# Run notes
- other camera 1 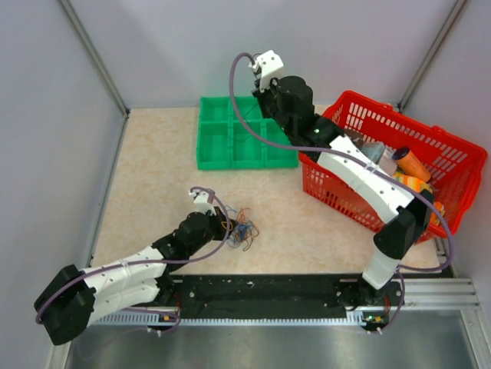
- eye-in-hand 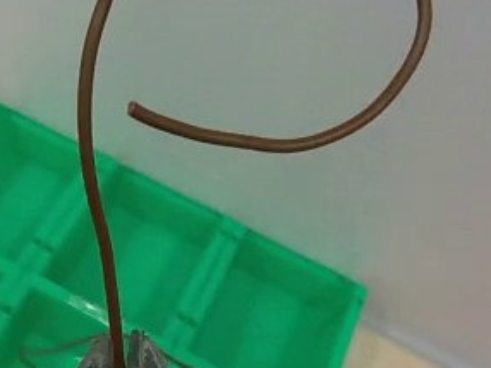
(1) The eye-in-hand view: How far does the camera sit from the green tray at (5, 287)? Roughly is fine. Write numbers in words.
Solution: four hundred fifty-three millimetres
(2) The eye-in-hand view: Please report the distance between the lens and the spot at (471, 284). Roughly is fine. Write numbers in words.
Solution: five hundred seventy-six millimetres
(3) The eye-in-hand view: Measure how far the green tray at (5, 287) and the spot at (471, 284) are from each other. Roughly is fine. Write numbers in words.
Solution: three hundred seventy-two millimetres
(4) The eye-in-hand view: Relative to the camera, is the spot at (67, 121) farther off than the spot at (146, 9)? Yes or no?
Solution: yes
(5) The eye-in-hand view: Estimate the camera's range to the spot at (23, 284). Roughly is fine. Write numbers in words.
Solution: four hundred fifty-eight millimetres
